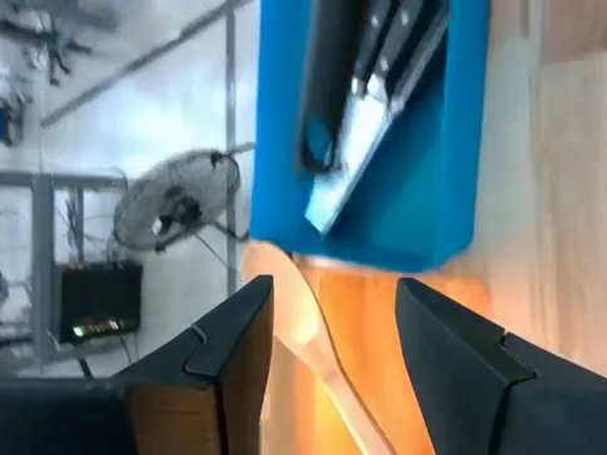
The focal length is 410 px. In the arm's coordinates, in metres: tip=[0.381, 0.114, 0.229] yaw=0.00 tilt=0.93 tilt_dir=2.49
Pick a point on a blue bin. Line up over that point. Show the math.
Blue bin: at (428, 190)
Going straight down, the gripper lands at: (574, 299)
Error right in the picture ≈ -0.091 m
Error up in the picture ≈ 0.086 m
Picture right, in the arm's axes = (cos(yaw), sin(yaw)) = (cos(0.00), sin(0.00)) = (1.000, 0.000)
Picture up, in the arm's axes = (-sin(yaw), cos(yaw)) = (0.000, 1.000)
Move = error right × picture right + error up × picture up = -0.091 × (1.000, 0.000) + 0.086 × (0.000, 1.000) = (-0.091, 0.086) m
Goal = tip + move = (0.381, 0.114) + (-0.091, 0.086) = (0.290, 0.200) m
Distance to move = √((-0.091)² + 0.086²) = 0.125 m
Already lined up (within 0.02 m)? 0.125 ≥ 0.02, so no
